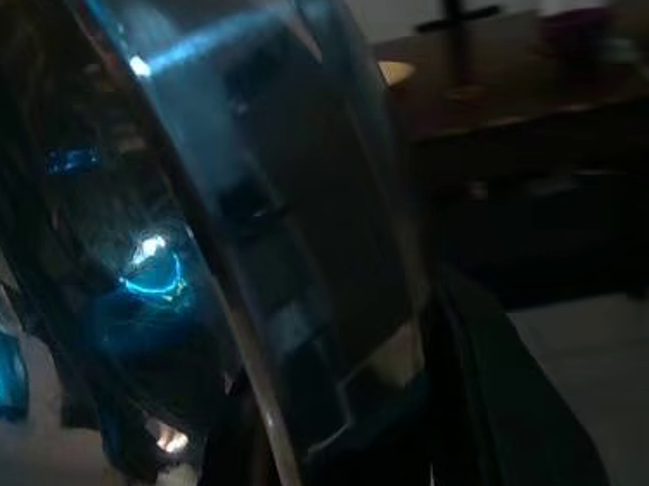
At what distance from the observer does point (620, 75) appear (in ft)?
2.806

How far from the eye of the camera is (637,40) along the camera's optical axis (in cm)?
93.0

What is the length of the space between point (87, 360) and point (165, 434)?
26mm

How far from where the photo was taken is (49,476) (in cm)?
17.5

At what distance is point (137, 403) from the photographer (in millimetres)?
166

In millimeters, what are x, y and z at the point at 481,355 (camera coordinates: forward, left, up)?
(77, -17, -12)

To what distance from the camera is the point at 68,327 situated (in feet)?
0.554

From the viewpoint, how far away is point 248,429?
7.2cm

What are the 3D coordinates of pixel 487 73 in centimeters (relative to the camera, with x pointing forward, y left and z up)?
(92.8, -21.4, 22.5)

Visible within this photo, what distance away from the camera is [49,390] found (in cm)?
17.4

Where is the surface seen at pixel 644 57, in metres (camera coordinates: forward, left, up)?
(0.881, -0.399, 0.232)

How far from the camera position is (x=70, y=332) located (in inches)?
6.66

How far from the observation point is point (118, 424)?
0.169 meters
